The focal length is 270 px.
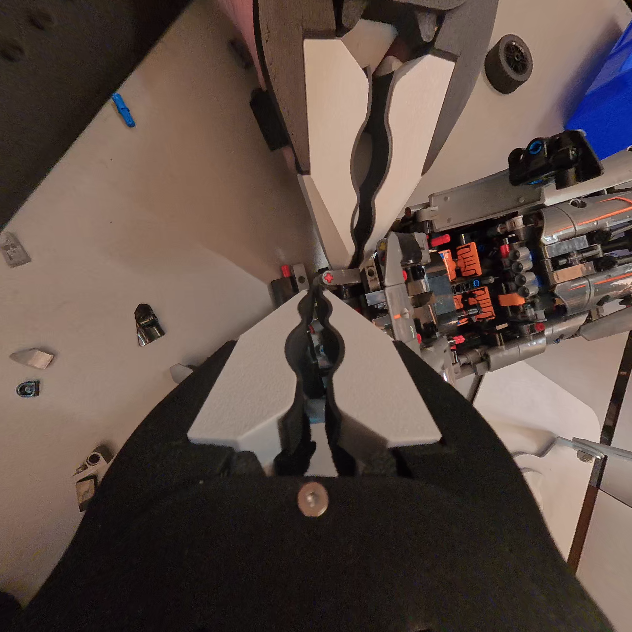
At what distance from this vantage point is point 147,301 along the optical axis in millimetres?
156

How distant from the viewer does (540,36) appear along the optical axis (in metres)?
0.270

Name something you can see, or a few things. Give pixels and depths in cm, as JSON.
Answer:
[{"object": "blue pin", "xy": [123, 109], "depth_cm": 15.1}, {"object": "blue bin", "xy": [608, 102], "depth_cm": 24.0}]

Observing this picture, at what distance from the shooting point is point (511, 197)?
15.6 cm

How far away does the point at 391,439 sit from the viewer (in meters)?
0.064

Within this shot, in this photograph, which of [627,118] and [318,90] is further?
[627,118]

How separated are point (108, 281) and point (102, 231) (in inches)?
1.13

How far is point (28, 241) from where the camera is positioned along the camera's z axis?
0.140 m

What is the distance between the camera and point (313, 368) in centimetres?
15.8

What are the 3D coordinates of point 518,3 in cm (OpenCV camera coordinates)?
(19.9, -30.9, 26.2)

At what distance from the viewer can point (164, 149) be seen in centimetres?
16.2

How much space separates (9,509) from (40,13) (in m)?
0.245

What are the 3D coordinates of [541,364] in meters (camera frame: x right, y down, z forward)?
(0.217, 0.047, 0.254)

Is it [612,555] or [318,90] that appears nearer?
[318,90]

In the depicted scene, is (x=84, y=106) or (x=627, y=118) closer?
(x=84, y=106)

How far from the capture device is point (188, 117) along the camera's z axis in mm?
167

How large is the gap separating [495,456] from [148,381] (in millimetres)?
168

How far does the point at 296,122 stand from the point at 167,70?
13.2 cm
